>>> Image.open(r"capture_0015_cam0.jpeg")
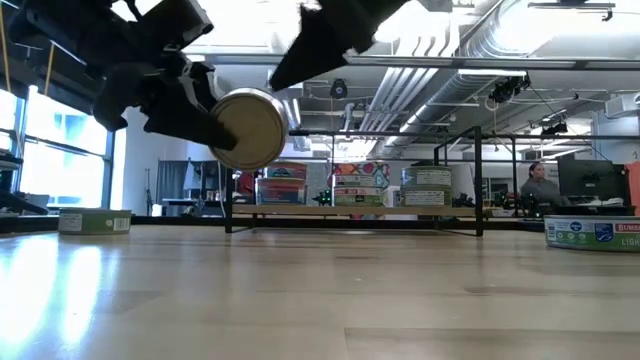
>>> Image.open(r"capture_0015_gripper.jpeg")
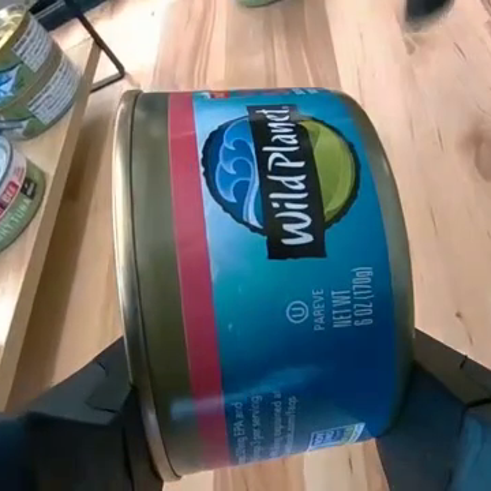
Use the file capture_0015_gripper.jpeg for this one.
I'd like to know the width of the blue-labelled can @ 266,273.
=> 4.5 centimetres
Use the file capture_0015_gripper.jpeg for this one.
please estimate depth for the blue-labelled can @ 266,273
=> 6.8 centimetres
